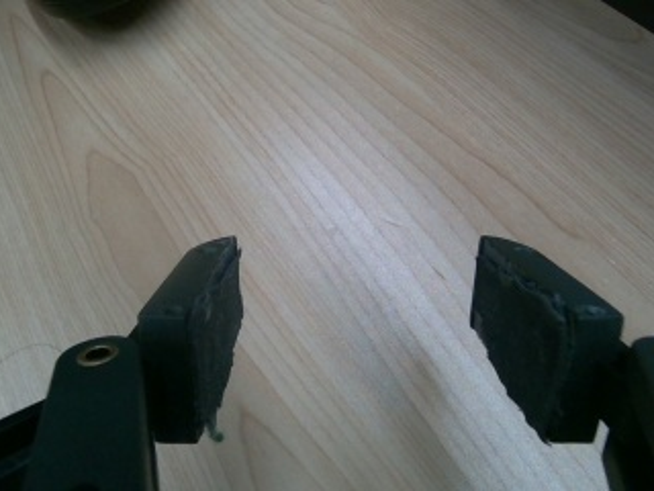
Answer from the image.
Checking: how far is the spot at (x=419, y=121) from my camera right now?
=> 0.183 m
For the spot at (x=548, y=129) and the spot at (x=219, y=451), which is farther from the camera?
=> the spot at (x=548, y=129)
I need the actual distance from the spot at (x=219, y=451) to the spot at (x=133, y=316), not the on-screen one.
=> 0.056 m
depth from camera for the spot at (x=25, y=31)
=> 0.222 m
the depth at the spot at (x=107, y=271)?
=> 0.164 m
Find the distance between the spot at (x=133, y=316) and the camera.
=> 0.156 m
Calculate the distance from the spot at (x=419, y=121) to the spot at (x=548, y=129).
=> 0.051 m
